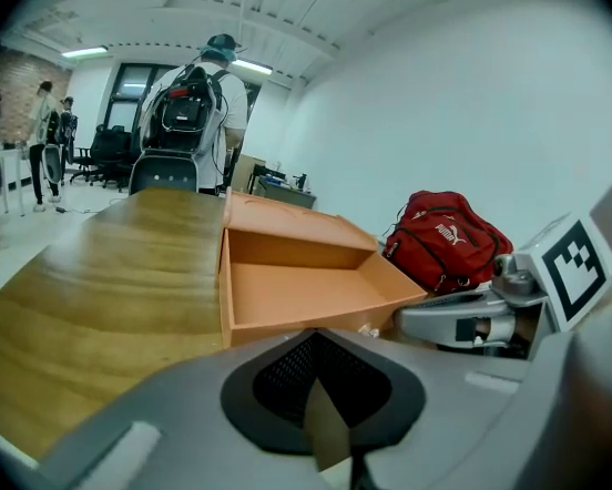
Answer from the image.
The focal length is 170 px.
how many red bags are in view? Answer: Just one
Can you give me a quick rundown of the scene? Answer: A gripper is over a wooden table with an open, empty orange box and a Puma bag behind it. In the background is a white-walled office with people standing around, some wearing backpacks, plus some black office chairs.
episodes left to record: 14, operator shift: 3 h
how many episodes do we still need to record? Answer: 14 episodes
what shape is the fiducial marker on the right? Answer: Square
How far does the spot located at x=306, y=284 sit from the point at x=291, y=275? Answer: Roughly 0.9 inches.
